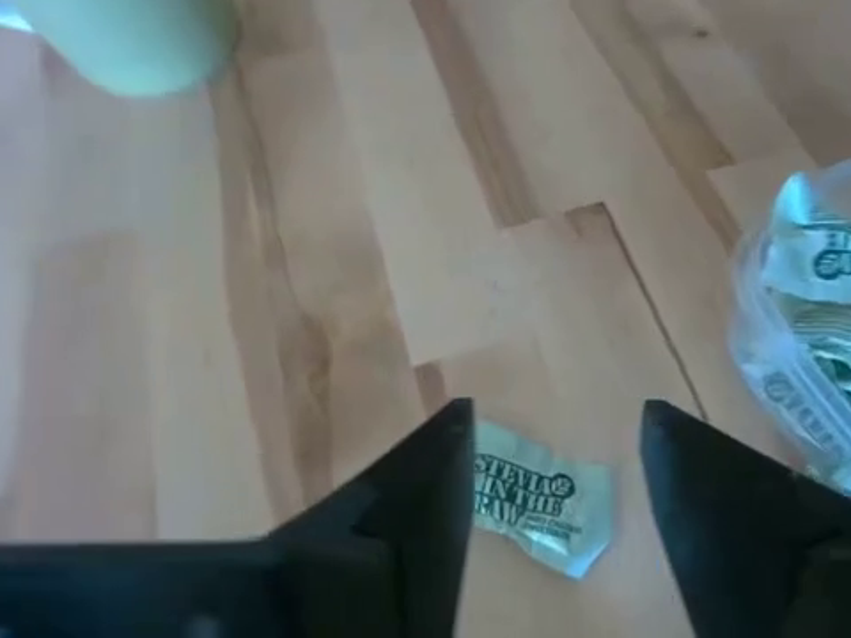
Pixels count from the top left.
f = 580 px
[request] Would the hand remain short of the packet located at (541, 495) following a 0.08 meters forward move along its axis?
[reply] No.
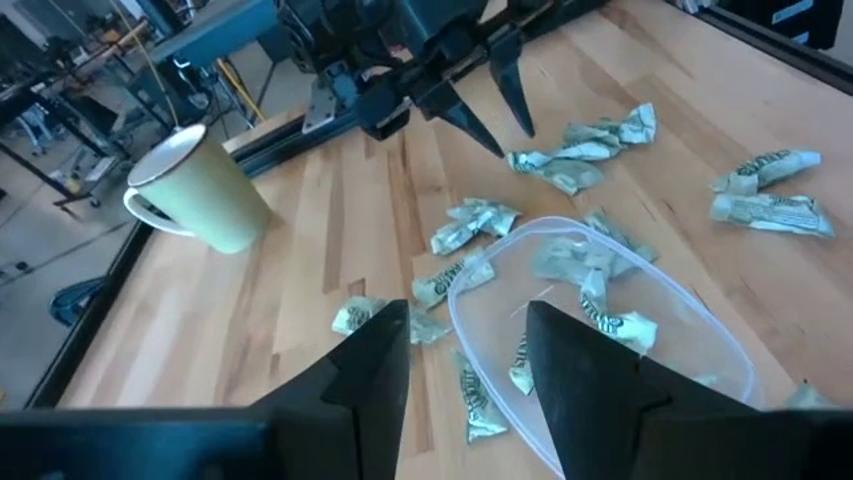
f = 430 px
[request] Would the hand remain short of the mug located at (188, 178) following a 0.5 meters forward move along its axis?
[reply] No.
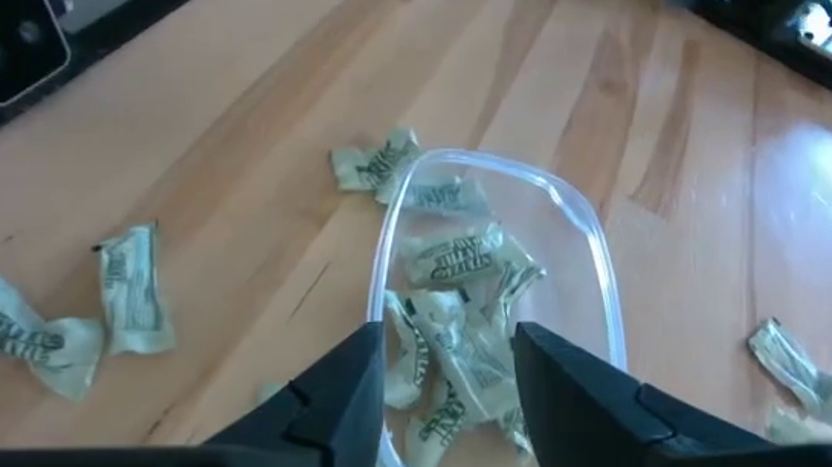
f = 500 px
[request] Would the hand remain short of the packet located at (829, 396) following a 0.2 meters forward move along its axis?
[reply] No.
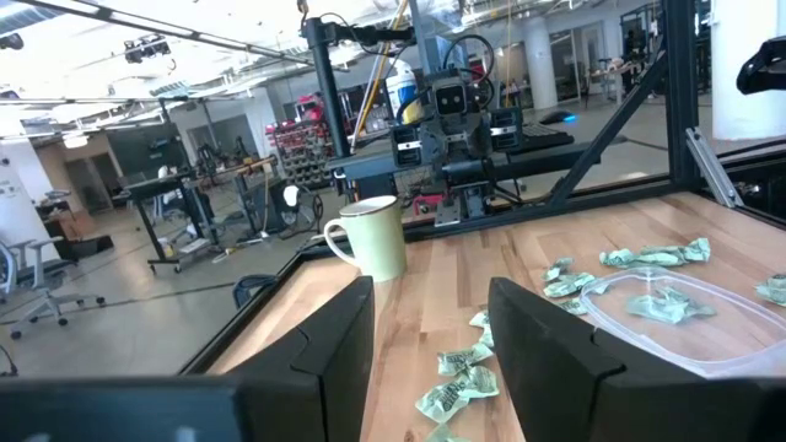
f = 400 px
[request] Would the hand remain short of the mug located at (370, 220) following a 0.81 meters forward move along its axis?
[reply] No.
